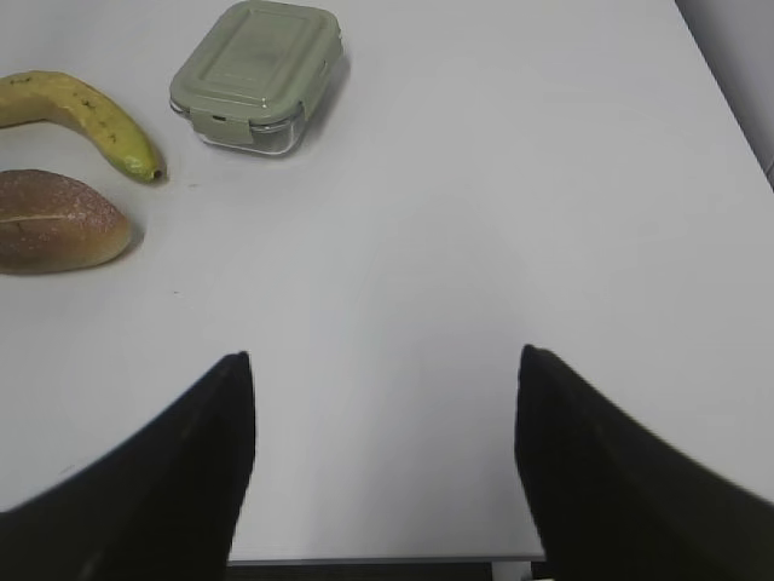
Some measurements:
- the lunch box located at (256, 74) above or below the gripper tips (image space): Above.
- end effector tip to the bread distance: 13.2 inches.
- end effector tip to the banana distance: 17.2 inches.
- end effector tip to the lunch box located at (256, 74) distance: 14.9 inches.
